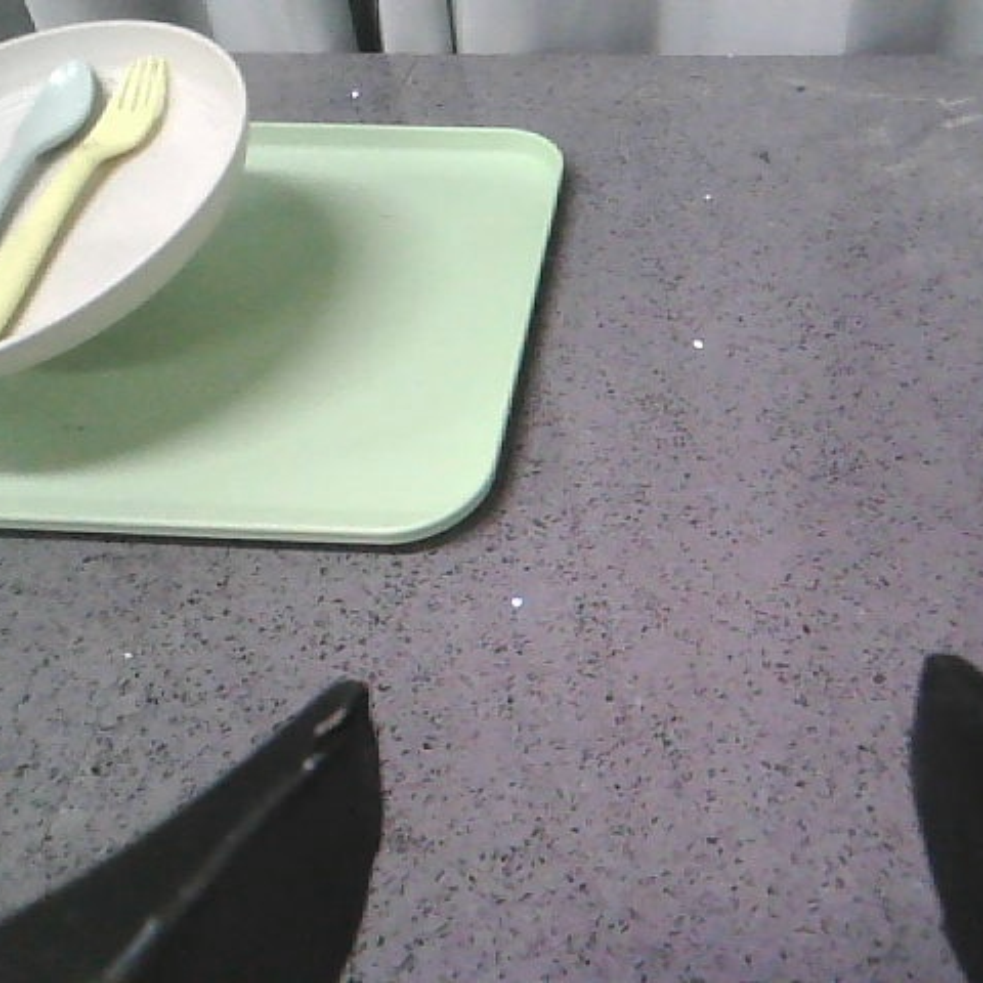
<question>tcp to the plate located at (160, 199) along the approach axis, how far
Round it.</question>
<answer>30 cm</answer>
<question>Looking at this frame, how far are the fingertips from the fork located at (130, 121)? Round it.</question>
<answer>41 cm</answer>
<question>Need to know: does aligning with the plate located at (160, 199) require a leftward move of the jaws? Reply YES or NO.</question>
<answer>YES</answer>
